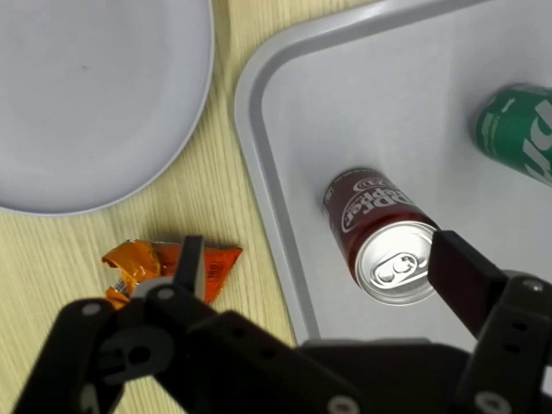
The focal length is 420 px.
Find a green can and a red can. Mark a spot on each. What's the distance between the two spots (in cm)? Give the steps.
Green can: at (540, 122), depth ≈ 24.4 cm
Red can: at (384, 229), depth ≈ 23.0 cm
Gap across the image ≈ 11.4 cm
Depth gap = 24.4 − 23.0 = 1.4 cm
Distance = √(gap across the image² + depth gap²) = √(11.4² + 1.4²) = 11.5 cm
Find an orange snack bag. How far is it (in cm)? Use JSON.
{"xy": [144, 259], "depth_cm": 30.4}
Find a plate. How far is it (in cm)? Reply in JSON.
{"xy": [36, 95], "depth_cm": 31.1}
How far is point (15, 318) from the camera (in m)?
0.382
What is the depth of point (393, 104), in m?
0.309
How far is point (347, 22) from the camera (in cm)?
27.8
